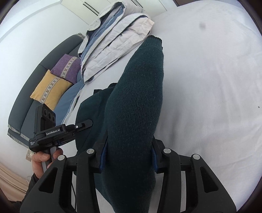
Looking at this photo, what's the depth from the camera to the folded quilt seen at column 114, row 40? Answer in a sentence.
That's 19.4 in.
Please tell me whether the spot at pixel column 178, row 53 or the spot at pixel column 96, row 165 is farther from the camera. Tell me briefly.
Looks like the spot at pixel column 178, row 53.
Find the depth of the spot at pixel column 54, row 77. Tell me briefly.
Around 36.0 in.
